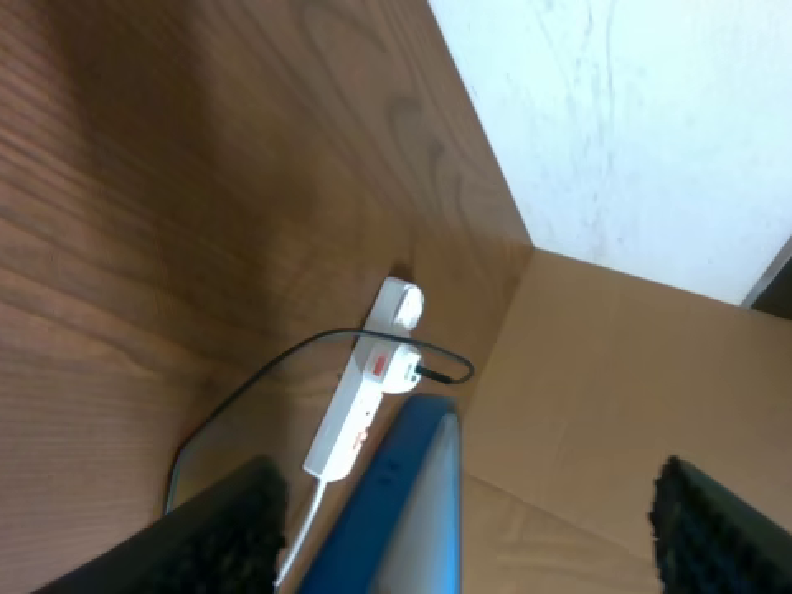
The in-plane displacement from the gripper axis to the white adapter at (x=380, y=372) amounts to 8.7 cm left and 20.7 cm down.
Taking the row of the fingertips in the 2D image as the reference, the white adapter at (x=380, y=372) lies above it.
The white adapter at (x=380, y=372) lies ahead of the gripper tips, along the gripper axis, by 34.3 cm.
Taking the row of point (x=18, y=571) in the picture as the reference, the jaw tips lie above it.
